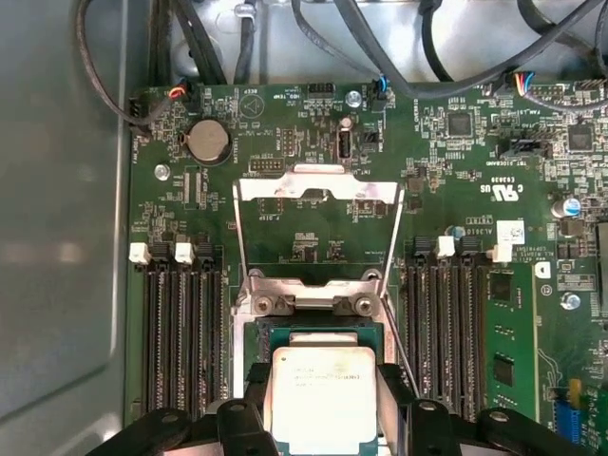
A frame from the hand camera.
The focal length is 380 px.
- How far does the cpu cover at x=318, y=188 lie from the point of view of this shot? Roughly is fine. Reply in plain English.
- Close to 18 cm.
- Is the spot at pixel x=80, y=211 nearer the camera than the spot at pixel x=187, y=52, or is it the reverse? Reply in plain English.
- The spot at pixel x=80, y=211, by the look of it.
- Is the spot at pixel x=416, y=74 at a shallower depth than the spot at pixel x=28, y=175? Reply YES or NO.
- NO.
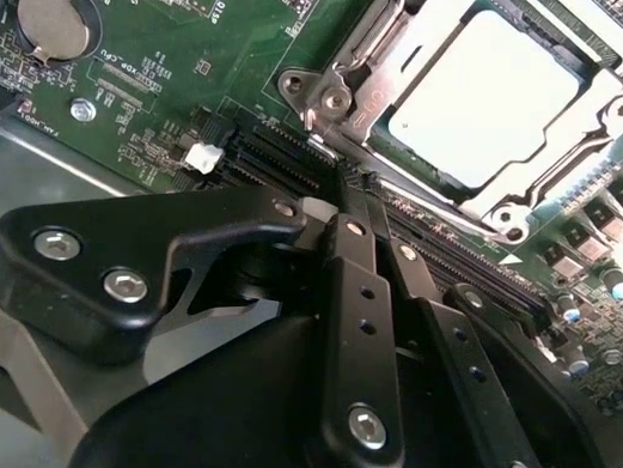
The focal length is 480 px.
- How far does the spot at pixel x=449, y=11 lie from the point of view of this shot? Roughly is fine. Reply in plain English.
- Close to 12 cm.
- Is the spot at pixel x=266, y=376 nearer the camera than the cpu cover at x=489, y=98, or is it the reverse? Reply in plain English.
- The spot at pixel x=266, y=376, by the look of it.
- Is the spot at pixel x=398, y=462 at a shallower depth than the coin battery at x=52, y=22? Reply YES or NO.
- YES.
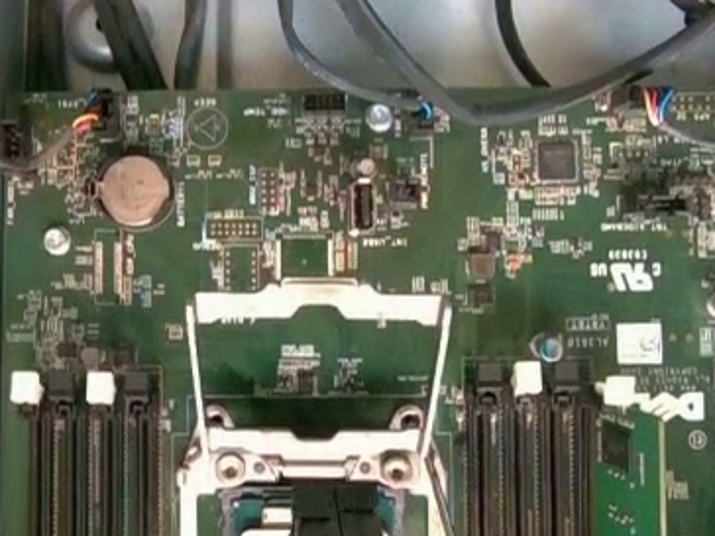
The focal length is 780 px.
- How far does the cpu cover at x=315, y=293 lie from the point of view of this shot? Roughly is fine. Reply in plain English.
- Close to 23 cm.
